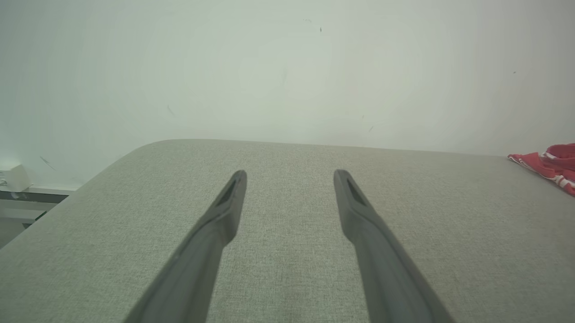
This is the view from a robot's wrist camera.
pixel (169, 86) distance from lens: 59.6cm
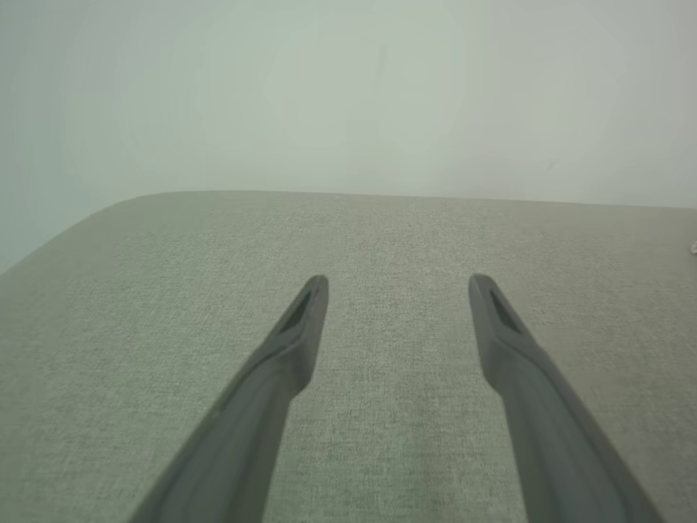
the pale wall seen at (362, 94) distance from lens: 50.4cm
